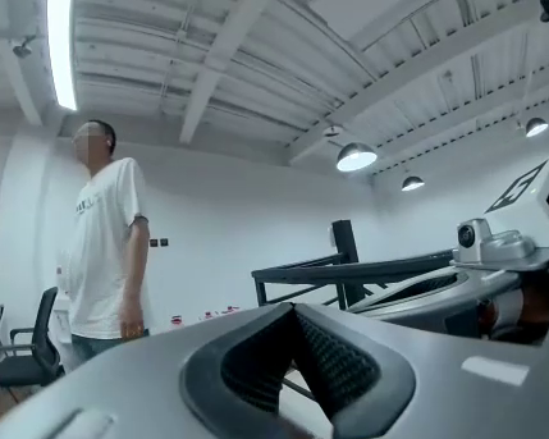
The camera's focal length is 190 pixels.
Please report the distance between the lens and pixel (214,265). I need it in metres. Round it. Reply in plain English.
Its depth is about 2.1 m.
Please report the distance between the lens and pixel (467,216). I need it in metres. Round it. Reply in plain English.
Its depth is about 2.6 m.
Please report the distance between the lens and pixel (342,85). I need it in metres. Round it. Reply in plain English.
Its depth is about 1.8 m.
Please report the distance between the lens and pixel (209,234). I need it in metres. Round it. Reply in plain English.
Its depth is about 2.1 m.
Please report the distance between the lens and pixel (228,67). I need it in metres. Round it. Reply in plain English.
Its depth is about 1.5 m.
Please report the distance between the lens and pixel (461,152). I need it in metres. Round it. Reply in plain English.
Its depth is about 2.6 m.
